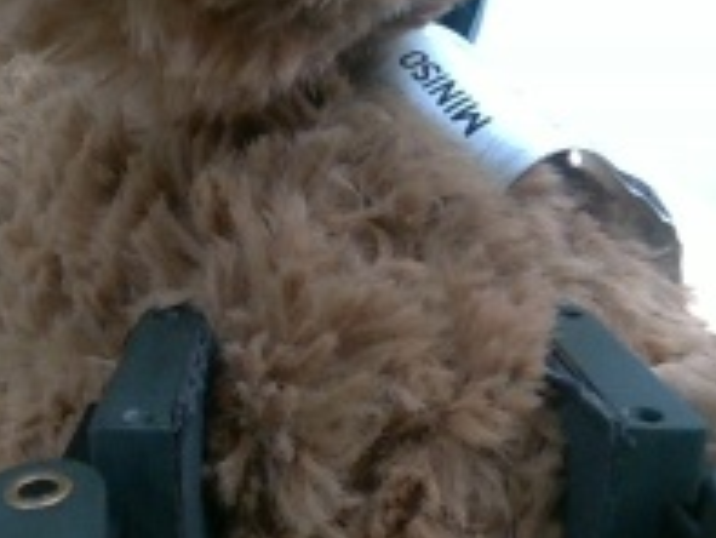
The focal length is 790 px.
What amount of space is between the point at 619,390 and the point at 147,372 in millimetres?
47

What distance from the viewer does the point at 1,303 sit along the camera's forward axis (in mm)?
105

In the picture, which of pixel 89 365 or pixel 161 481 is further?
pixel 89 365

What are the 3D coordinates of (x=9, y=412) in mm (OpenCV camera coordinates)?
(-46, 19, 100)

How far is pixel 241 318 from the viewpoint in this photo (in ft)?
0.283

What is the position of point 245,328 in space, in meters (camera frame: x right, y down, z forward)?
(-0.013, 0.007, 0.086)

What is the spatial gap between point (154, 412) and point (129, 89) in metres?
0.043

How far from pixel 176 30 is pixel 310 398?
4.4cm

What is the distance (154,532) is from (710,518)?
4.9 cm

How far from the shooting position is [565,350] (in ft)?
0.289

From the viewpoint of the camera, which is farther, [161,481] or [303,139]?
[303,139]

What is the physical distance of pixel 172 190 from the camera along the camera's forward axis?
3.82 inches

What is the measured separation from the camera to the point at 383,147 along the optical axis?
9.8 cm

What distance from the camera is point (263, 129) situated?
0.321 ft

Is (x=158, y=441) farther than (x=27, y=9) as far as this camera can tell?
No

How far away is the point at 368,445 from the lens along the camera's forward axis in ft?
0.263

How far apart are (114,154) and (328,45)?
0.100ft

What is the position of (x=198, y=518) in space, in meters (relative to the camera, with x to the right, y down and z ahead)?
(-0.016, 0.024, 0.075)

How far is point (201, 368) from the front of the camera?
0.081 metres

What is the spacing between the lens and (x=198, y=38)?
0.293 feet
